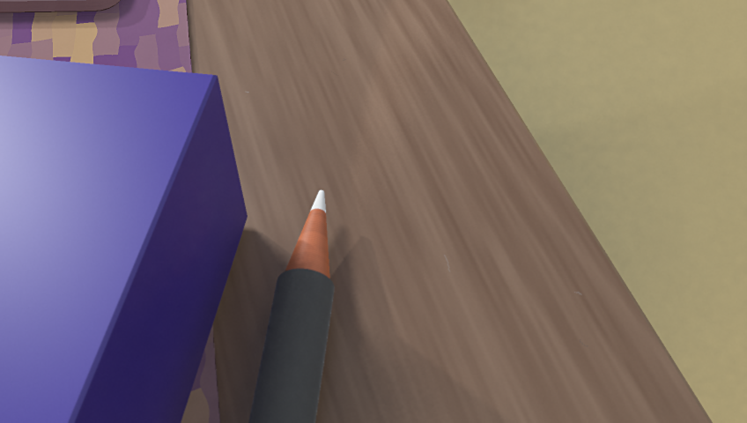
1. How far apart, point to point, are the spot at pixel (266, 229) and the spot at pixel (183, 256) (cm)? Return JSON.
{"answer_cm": 5.8}
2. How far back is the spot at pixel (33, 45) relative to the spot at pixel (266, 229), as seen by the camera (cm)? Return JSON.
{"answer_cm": 5.8}
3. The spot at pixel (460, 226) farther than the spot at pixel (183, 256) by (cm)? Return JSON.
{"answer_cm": 5.6}
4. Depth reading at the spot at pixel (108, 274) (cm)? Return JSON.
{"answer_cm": 17.2}
